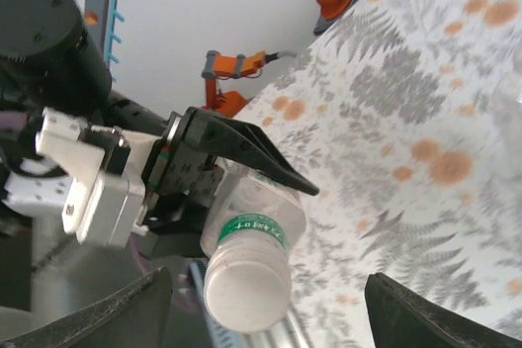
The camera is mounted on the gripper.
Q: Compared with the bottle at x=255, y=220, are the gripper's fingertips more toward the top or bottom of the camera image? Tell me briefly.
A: The gripper's fingertips are closer to the bottom edge than the bottle at x=255, y=220.
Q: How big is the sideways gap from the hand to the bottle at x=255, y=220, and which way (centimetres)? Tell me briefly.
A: 0.7 centimeters to the left or so.
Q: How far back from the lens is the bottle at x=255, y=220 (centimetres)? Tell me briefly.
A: Roughly 21.0 centimeters.
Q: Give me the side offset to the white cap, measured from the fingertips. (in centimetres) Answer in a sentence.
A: My estimate is 0.9 centimeters to the left.
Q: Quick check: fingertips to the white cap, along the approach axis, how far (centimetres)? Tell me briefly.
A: Around 1.0 centimeters forward.
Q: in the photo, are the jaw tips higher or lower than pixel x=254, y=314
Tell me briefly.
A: In the photo, the jaw tips appear higher than pixel x=254, y=314.
